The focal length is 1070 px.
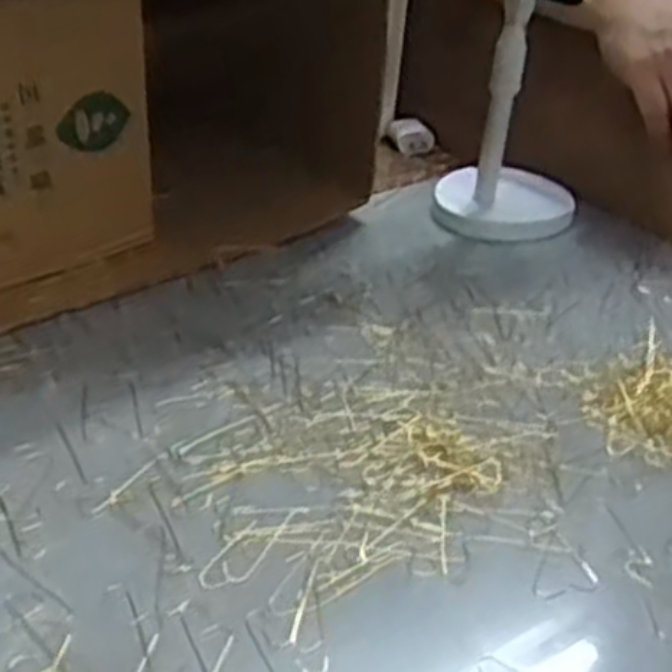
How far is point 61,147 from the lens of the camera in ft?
2.41

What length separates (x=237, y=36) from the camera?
86.6 cm

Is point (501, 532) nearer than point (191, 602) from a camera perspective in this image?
No

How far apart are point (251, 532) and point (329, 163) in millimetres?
423

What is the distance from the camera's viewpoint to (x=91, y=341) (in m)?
0.71

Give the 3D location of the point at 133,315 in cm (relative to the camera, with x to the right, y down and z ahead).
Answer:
(-13.9, -1.4, 73.7)

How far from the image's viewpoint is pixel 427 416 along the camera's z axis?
0.65m

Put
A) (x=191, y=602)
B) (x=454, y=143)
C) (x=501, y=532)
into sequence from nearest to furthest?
(x=191, y=602), (x=501, y=532), (x=454, y=143)

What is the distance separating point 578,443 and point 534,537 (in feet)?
0.33

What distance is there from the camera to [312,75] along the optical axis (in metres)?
0.86

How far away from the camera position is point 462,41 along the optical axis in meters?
1.10

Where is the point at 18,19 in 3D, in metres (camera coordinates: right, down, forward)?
(-0.196, -0.195, 0.670)

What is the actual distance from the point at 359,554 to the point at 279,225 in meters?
0.44

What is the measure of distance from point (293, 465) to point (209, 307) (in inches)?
7.41

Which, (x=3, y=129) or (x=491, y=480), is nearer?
(x=491, y=480)

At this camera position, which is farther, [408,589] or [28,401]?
[28,401]

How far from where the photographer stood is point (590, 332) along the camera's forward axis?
763mm

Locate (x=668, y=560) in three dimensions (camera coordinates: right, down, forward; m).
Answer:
(0.176, 0.118, 0.563)

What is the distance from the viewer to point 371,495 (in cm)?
58.1

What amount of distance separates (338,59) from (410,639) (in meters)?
0.50

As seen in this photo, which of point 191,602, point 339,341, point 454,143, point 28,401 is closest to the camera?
point 191,602

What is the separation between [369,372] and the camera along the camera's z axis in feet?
2.28

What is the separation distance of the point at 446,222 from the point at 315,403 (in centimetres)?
29.7
